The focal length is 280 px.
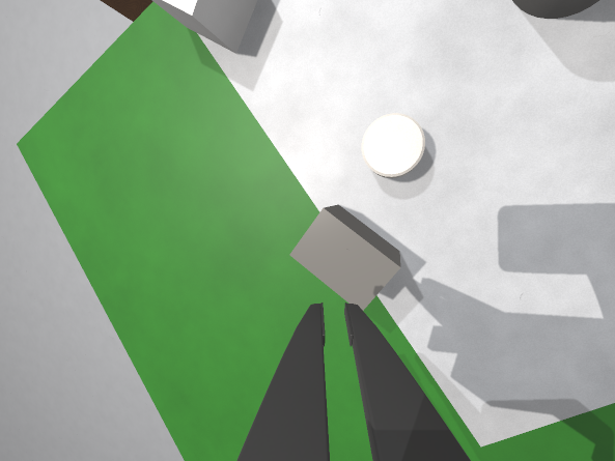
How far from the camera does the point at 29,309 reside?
165.2 cm

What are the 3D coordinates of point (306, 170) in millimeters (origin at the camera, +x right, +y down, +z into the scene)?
(0, -44, 207)

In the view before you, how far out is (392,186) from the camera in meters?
0.191

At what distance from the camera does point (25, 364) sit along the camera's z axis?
173.4 cm

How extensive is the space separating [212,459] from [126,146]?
0.301m

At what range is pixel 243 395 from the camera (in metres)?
0.251

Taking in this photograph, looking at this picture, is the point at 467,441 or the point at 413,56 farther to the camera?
the point at 467,441

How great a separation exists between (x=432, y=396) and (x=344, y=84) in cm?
22.8

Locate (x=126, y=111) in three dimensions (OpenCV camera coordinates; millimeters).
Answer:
(-154, -101, 248)

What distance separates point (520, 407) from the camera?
184 mm

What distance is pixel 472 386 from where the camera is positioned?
0.629ft

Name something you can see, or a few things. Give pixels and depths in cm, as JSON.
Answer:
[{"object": "cylinder", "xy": [393, 145], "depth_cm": 16.6}, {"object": "block", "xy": [347, 256], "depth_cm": 16.0}]

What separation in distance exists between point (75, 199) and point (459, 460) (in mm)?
345

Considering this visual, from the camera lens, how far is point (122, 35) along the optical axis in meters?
0.239

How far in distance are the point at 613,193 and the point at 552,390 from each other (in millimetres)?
127

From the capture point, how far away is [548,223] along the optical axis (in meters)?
0.167

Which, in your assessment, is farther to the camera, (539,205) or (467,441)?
(467,441)
